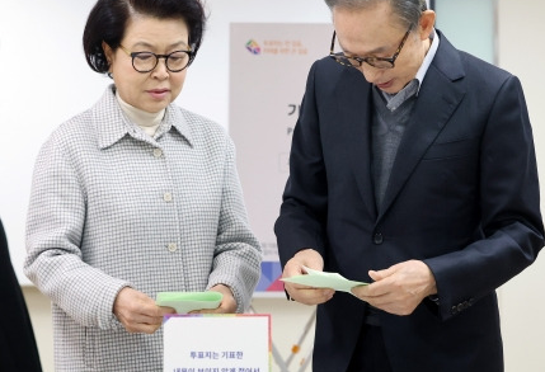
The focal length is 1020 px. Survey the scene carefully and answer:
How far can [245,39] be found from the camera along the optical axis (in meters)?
4.11

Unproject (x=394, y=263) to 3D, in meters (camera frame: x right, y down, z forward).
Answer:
(0.23, 0.15, 1.92)

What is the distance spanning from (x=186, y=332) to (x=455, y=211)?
595 millimetres

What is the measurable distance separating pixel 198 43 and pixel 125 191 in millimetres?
375

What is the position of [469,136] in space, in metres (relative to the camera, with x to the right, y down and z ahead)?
(0.37, -0.09, 1.91)

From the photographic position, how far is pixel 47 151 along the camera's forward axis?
2114mm

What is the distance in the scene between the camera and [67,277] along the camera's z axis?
1.95 meters

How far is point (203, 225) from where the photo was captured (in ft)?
7.08

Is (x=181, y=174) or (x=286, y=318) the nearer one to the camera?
(x=181, y=174)

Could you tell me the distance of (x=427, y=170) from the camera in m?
1.90

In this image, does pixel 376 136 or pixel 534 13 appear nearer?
pixel 376 136

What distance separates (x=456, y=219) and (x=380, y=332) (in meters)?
0.26

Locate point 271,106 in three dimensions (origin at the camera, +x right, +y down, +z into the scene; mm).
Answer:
(-5, -322, 4128)

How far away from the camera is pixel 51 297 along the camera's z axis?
2026 mm

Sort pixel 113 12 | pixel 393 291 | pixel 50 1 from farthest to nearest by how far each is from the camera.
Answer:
pixel 50 1, pixel 113 12, pixel 393 291

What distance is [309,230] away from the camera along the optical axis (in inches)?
80.8

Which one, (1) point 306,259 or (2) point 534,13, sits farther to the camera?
(2) point 534,13

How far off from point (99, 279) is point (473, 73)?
817 mm

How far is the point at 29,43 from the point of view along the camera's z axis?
505cm

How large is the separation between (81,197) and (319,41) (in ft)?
7.38

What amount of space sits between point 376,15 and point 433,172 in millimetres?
305

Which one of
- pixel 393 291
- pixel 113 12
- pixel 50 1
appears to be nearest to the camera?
pixel 393 291

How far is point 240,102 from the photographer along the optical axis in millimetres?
4120
